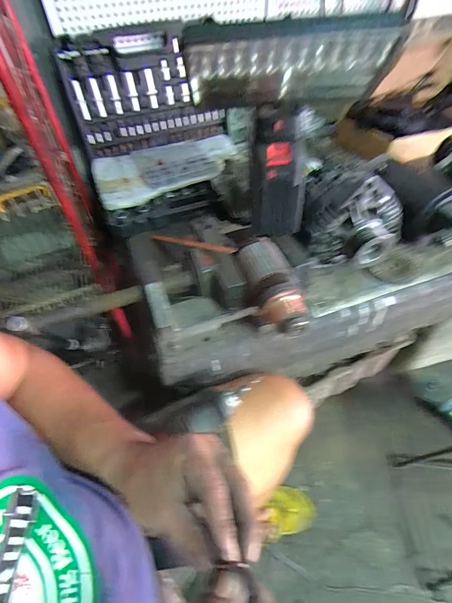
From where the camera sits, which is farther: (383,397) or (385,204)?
(383,397)

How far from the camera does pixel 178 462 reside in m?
0.27

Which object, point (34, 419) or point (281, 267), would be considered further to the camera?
point (281, 267)

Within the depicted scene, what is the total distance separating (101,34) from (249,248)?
593 mm

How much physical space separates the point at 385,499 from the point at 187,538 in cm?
79.6

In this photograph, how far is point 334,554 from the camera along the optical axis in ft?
2.53

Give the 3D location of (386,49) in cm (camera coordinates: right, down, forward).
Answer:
(16.2, -25.5, 33.0)

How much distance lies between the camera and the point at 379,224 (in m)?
0.53

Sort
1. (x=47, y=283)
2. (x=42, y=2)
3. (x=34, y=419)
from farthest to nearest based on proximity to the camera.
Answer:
(x=47, y=283), (x=42, y=2), (x=34, y=419)

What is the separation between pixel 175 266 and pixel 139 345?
1.490 feet

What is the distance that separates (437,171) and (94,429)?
0.80 m

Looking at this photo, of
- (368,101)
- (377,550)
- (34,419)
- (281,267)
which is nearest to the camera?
(34,419)

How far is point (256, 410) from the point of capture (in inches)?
17.28

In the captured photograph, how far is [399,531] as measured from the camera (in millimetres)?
789

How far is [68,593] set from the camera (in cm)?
26.4

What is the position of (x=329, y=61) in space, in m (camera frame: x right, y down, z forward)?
(0.110, -0.255, 0.347)

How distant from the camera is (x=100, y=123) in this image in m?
0.78

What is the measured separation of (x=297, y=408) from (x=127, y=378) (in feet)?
2.13

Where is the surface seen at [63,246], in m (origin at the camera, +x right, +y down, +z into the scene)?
(-0.508, -0.173, 1.018)

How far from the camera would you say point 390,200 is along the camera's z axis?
518 millimetres

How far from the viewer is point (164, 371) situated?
490mm

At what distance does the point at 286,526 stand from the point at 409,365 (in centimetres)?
60.8

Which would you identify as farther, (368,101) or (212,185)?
(368,101)
